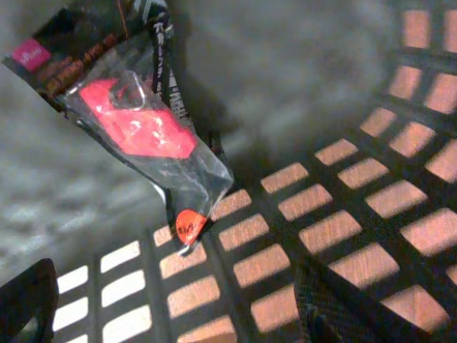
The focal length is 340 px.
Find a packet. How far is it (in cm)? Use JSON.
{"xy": [91, 61], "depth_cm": 16.4}
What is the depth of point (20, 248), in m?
0.215
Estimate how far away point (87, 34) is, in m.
0.162
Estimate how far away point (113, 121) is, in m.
0.162
